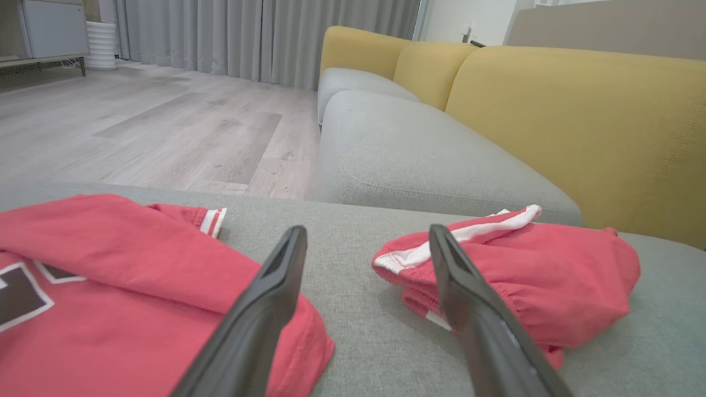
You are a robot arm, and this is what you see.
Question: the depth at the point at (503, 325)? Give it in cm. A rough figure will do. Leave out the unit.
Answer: 6

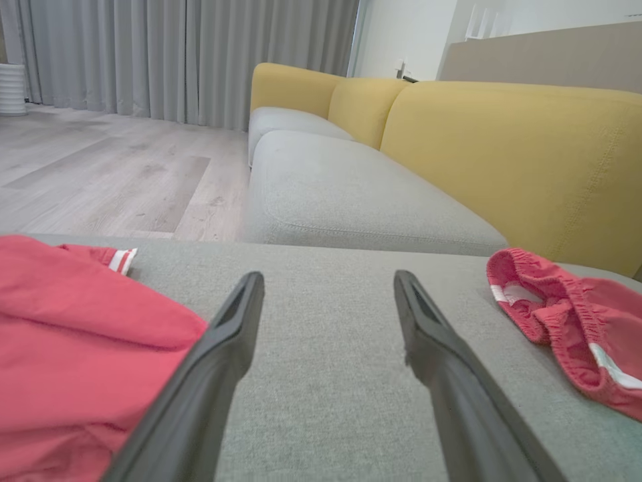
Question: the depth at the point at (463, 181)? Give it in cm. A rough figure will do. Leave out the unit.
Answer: 98

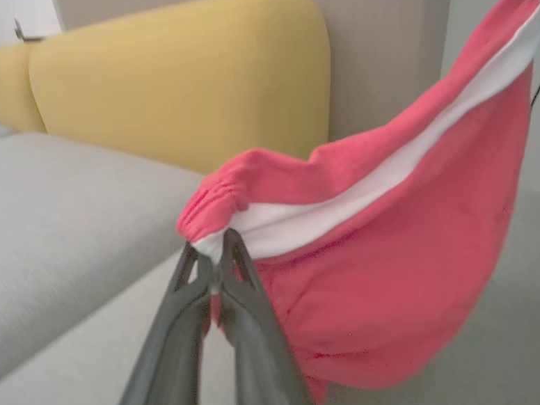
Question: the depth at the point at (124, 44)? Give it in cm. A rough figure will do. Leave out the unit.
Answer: 83

